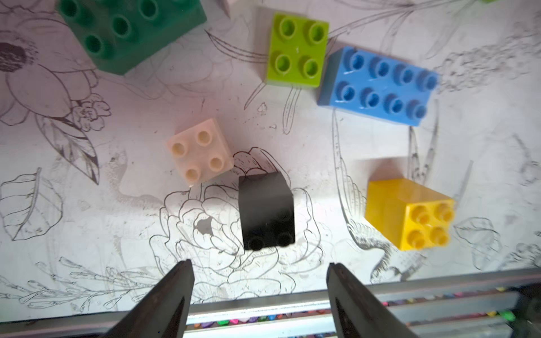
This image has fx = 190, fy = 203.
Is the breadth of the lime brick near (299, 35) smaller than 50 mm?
yes
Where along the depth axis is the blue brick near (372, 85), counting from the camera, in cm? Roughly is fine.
Its depth is about 11 cm.
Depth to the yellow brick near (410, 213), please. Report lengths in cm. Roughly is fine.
Looks like 12 cm.
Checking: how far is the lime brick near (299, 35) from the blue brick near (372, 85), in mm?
Straight line: 52 mm.
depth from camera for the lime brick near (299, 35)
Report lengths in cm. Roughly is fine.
Its depth is about 10 cm.
